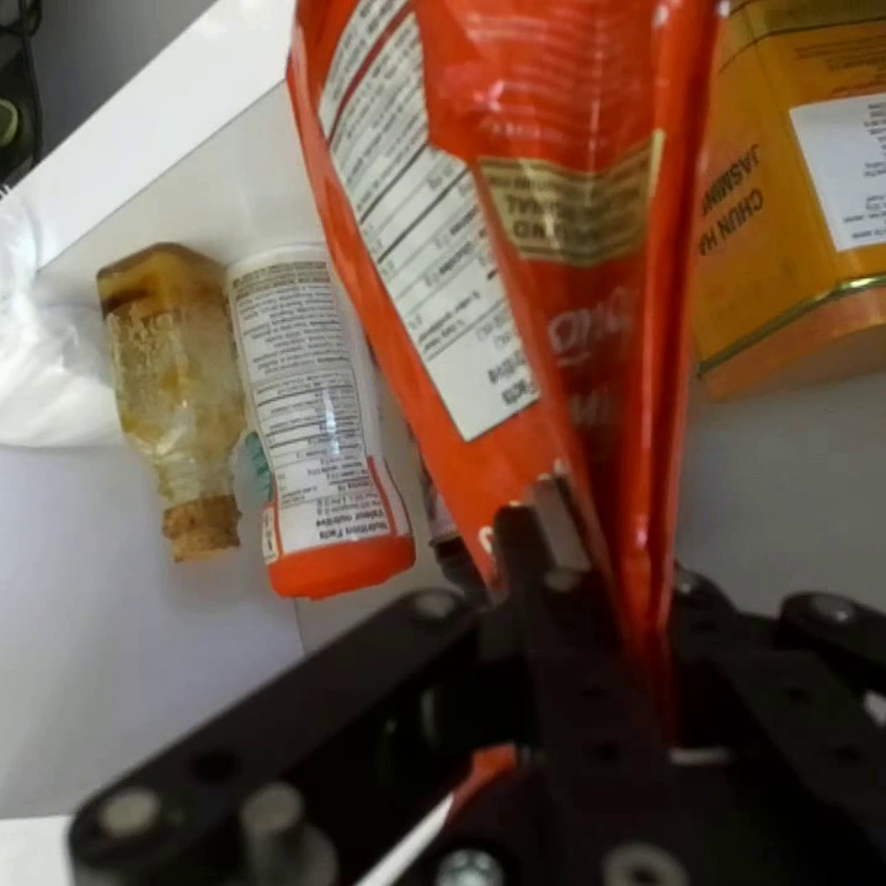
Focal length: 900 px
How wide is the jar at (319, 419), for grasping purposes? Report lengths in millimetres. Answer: 51 millimetres
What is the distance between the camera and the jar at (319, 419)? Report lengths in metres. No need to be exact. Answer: 0.36 metres
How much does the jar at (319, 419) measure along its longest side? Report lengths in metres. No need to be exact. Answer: 0.14 metres
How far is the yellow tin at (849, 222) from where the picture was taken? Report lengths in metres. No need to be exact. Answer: 0.25 metres
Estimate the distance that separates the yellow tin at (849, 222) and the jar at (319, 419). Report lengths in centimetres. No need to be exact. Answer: 20 centimetres
